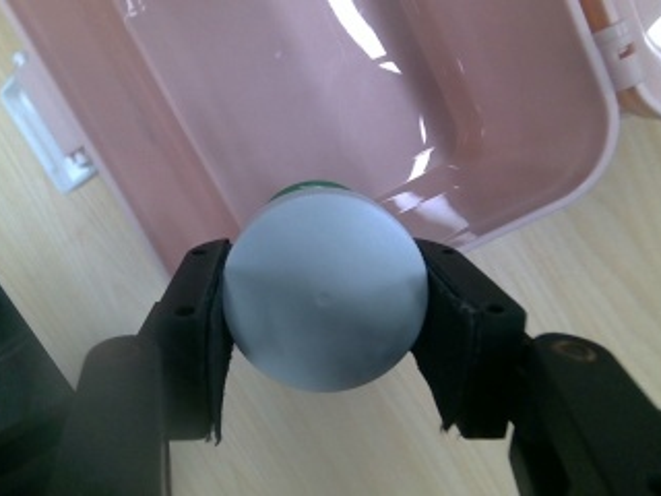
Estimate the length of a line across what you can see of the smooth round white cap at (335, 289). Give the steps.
Physical size ≈ 3.7 cm
Edges: (224, 289), (426, 289)
Size in the image = 426 - 224 = 202 px
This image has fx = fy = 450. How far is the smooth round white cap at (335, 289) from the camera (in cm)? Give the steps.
Distance from the camera = focal length × physical size / size in the image = 450 × 3.7 / 202 = 8.2 cm
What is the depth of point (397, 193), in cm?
27.2
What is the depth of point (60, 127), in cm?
15.0
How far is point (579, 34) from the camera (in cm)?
13.5
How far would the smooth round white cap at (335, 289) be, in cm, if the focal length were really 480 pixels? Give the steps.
Distance from the camera = focal length × physical size / size in the image = 480 × 3.7 / 202 = 8.8 cm
